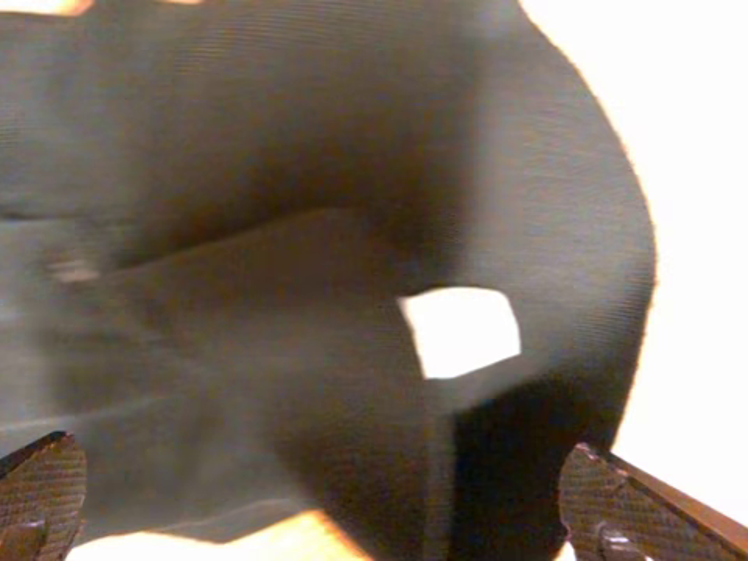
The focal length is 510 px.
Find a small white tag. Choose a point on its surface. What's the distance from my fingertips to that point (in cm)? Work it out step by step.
Where the fingertips would meet: at (321, 460), depth ~ 9.5 cm
Small white tag: at (460, 318), depth ~ 16.5 cm
Forward = object depth - fingertip depth = 16.5 - 9.5 = 7.0 cm
Right of the fingertips ~ 4.5 cm
Down from the fingertips ~ -2.2 cm
Total distance = sqrt(forward**2 + right**2 + down**2) = sqrt(7.0**2 + 4.5**2 + (-2.2)**2) = 8.6 cm
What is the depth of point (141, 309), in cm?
17.8
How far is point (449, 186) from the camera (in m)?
0.157
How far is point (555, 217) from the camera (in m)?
0.158
